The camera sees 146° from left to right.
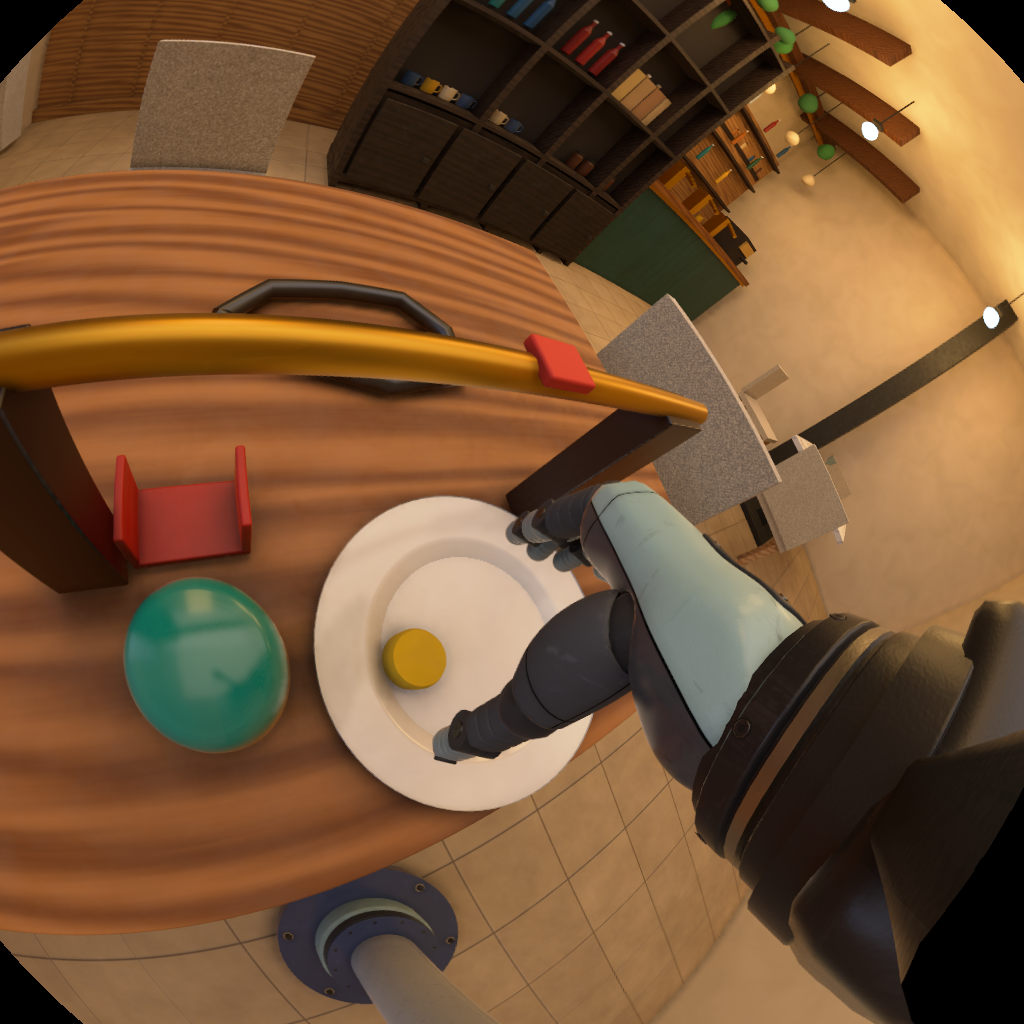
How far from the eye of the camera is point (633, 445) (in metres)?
0.290

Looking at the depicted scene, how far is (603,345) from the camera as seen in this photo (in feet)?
8.790

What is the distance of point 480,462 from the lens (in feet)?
1.335

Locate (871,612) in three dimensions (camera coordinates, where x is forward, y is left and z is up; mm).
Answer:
(3522, -4523, -1264)

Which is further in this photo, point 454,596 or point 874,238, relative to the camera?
point 874,238

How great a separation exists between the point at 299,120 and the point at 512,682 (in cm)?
415.7

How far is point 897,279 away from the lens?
2684mm

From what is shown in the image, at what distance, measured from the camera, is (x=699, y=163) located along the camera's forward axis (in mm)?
3245

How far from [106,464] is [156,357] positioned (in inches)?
8.84

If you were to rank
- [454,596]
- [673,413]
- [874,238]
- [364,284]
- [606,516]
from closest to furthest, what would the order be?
[606,516] < [673,413] < [454,596] < [364,284] < [874,238]

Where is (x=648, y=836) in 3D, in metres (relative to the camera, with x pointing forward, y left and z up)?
(1.176, -0.546, -1.297)

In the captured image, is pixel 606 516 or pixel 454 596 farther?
pixel 454 596

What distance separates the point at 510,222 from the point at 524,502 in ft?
9.672

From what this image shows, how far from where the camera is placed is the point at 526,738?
0.373ft

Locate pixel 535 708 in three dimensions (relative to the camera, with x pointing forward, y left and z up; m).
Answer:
(0.105, -0.007, -0.056)

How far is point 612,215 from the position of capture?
2569mm

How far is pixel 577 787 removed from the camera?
112.4cm

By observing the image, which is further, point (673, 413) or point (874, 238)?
point (874, 238)

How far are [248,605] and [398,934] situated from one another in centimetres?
97.9

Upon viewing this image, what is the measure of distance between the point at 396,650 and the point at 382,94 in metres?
2.613

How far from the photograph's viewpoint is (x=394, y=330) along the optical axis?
0.418ft

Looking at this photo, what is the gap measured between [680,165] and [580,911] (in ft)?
16.610

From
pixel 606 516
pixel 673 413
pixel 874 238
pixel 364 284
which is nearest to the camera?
pixel 606 516
